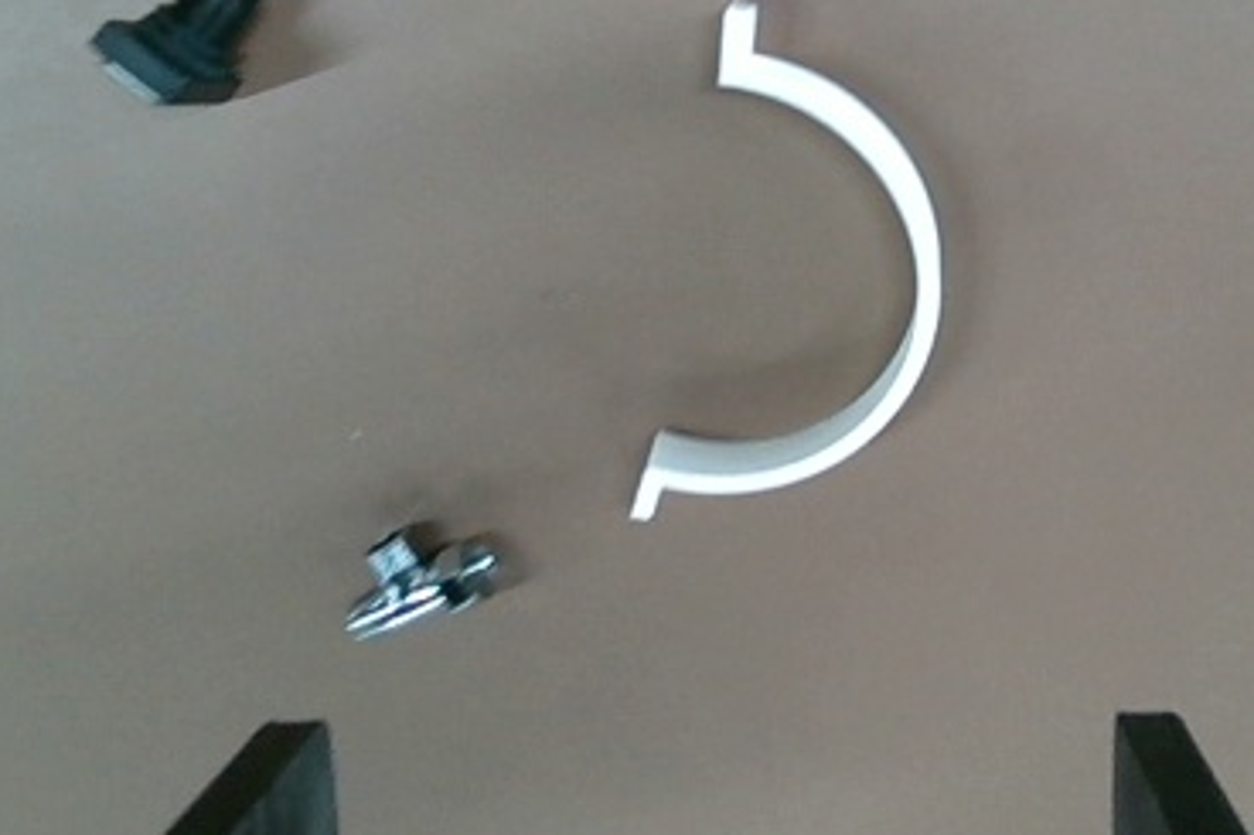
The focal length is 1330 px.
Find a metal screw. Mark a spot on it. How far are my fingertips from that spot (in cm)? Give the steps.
Where the fingertips would meet: at (732, 745), depth ~ 16.4 cm
Metal screw: at (420, 584), depth ~ 52.0 cm
Forward = object depth - fingertip depth = 52.0 - 16.4 = 35.6 cm
Right of the fingertips ~ -14.5 cm
Down from the fingertips ~ 7.1 cm
Distance = sqrt(forward**2 + right**2 + down**2) = sqrt(35.6**2 + (-14.5)**2 + 7.1**2) = 39.1 cm
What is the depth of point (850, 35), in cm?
45.7
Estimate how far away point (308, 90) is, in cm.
47.9
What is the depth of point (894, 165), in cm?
45.4
